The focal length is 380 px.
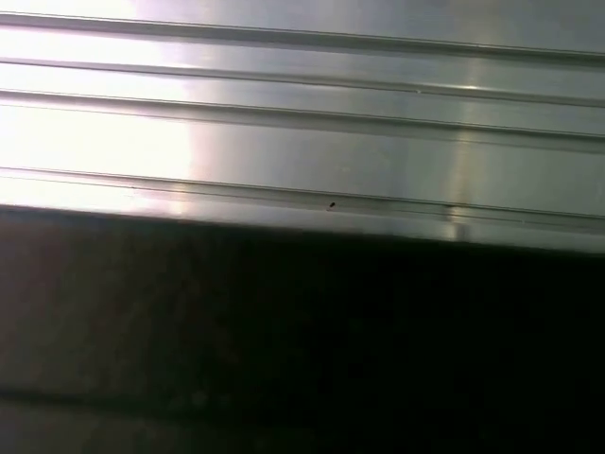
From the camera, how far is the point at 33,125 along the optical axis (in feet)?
0.64

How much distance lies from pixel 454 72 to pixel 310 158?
0.268ft

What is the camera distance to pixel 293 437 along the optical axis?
0.520ft

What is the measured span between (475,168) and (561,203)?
45 mm

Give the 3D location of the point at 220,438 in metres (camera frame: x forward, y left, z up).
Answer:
(0.161, 0.035, -0.089)

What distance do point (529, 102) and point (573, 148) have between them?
33mm

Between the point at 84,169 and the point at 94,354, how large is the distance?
0.10m

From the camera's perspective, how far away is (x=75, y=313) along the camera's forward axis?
0.17 metres

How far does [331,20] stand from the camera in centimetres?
18.2

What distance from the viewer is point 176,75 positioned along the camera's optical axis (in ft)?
0.62

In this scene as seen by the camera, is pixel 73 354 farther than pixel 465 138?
No

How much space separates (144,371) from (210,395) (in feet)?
0.10

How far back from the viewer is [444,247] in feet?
0.57

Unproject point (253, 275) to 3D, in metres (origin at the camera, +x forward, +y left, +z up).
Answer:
(0.172, 0.022, -0.020)

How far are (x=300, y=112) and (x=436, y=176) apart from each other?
0.08m

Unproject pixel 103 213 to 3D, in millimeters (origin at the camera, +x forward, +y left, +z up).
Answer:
(185, 98, 9)

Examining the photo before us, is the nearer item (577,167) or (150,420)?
(150,420)

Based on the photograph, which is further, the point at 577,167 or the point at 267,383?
the point at 577,167

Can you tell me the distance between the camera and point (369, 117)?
0.620 ft

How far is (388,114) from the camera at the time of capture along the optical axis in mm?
187

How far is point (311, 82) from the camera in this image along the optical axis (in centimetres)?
18.6
